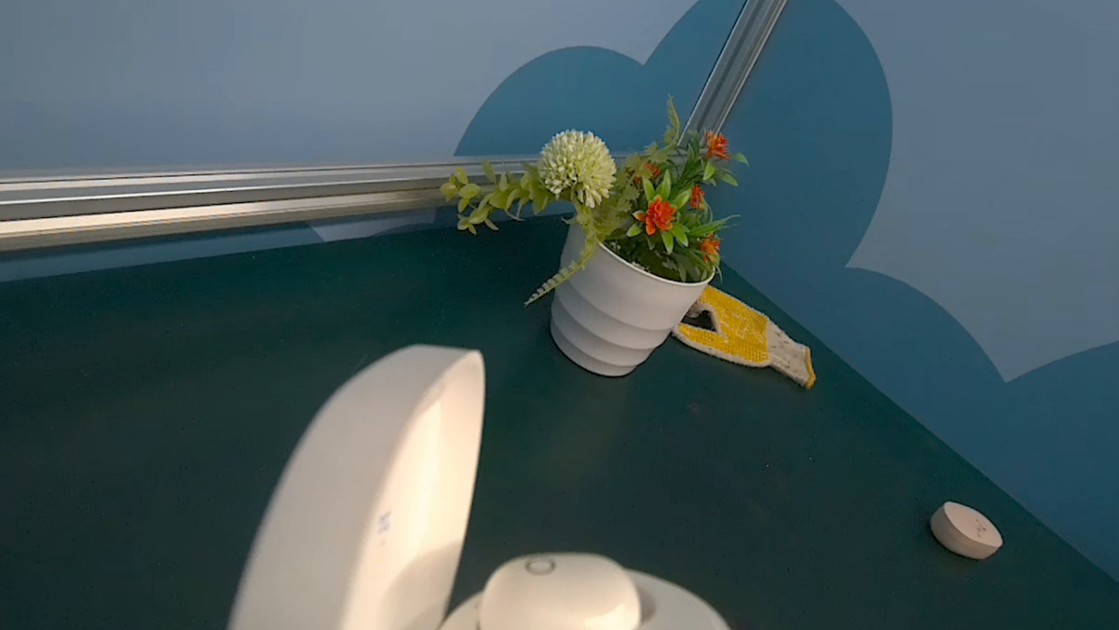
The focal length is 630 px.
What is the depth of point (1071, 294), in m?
0.66
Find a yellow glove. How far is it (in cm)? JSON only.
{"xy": [726, 329], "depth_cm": 68.9}
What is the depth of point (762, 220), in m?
0.86
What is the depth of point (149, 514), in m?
0.33
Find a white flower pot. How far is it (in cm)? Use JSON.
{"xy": [614, 314], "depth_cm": 51.0}
